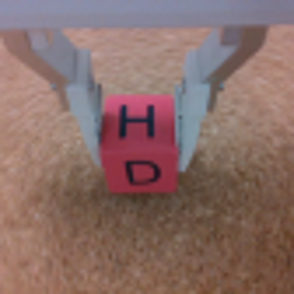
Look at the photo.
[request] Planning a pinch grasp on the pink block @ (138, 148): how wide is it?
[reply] around 3.2cm
